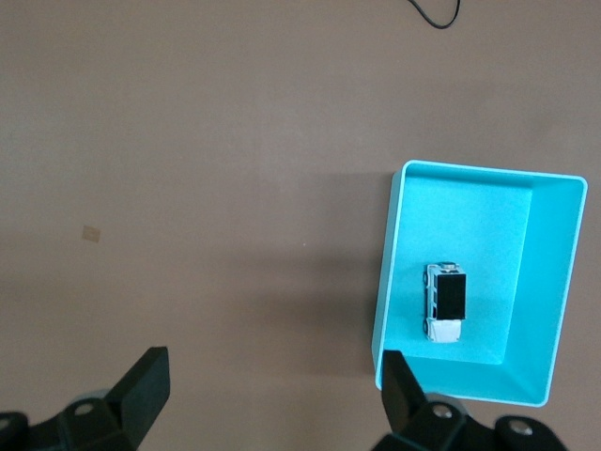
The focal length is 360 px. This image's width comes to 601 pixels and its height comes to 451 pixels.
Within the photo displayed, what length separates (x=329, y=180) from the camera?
22.73 inches

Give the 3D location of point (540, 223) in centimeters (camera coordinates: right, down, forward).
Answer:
(35.9, -0.6, 54.4)

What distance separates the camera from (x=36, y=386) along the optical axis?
62.8cm

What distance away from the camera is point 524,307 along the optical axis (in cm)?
56.1

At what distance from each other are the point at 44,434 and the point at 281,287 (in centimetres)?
49.9

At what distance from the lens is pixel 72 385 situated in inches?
24.68

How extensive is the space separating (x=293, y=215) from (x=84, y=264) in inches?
14.14

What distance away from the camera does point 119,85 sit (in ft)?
1.87

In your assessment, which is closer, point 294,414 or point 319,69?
point 319,69

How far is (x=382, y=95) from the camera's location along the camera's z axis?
0.56 metres

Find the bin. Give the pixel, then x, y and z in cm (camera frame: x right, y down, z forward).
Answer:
(387, 272), at (12.1, 6.4, 51.9)

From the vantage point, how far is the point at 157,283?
603 millimetres

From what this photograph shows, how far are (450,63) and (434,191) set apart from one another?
7.73 inches

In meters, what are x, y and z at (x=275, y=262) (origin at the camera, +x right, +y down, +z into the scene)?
(-0.044, 0.058, 0.594)

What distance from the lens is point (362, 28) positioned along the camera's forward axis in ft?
1.81

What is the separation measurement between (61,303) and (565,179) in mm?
797

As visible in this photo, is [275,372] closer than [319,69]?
No
